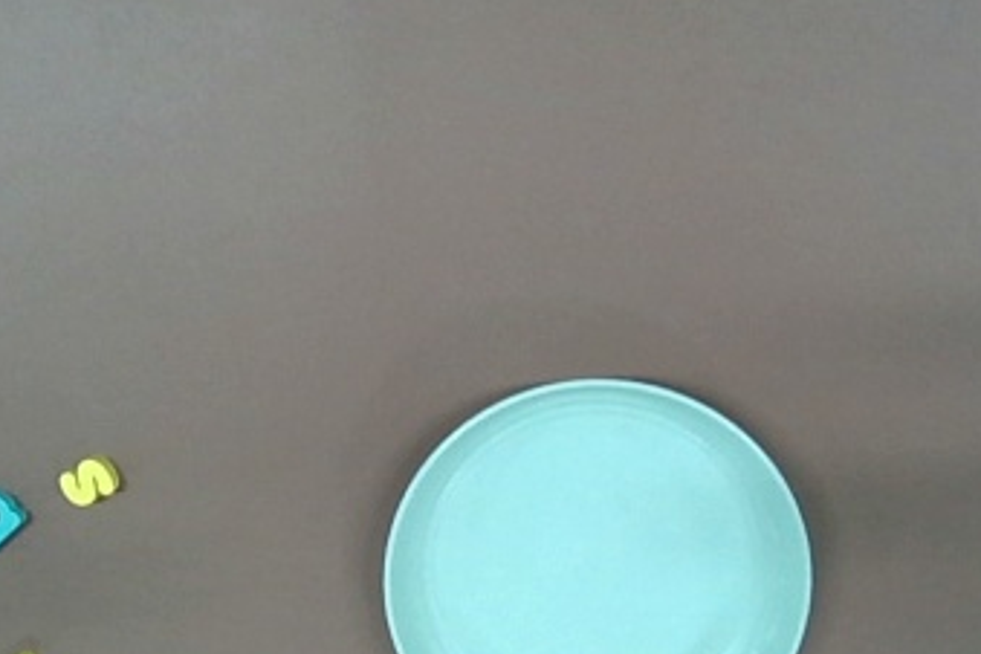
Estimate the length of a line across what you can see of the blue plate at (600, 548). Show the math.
Real size: about 19.7 cm
Edge pixels: (386, 580), (811, 580)
Apparent size = 811 - 386 = 425 px
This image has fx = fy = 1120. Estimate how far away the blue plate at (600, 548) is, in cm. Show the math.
Depth = focal length * real size / apparent size = 1120 * 19.7 / 425 = 51.9 cm
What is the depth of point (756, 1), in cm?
48.7
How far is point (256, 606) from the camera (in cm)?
54.9
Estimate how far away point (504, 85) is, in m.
0.496
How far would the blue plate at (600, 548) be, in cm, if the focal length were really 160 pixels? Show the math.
Depth = focal length * real size / apparent size = 160 * 19.7 / 425 = 7.4 cm
